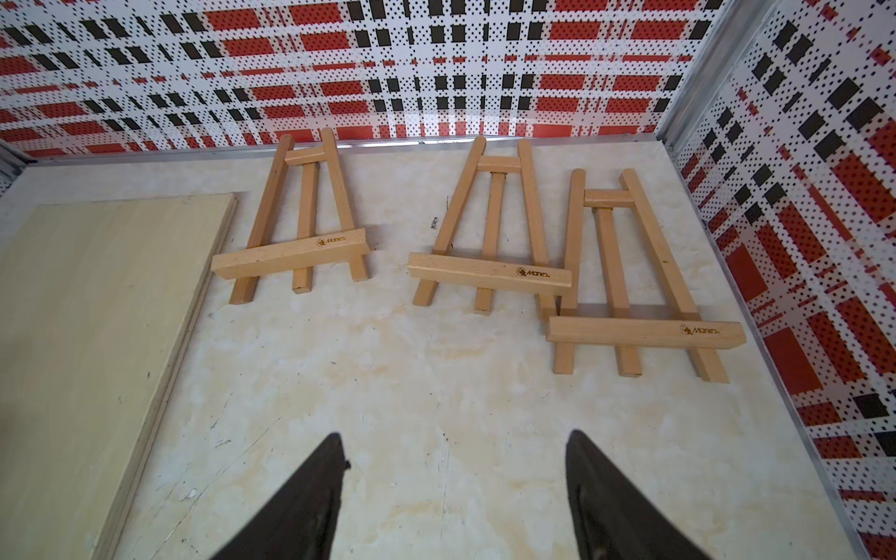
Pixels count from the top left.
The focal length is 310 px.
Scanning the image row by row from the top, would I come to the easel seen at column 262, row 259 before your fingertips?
Yes
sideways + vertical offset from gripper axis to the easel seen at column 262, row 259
Left 9.3 inches; down 2.8 inches
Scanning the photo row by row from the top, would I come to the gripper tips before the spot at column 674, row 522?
Yes
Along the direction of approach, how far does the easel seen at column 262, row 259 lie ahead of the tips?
11.5 inches
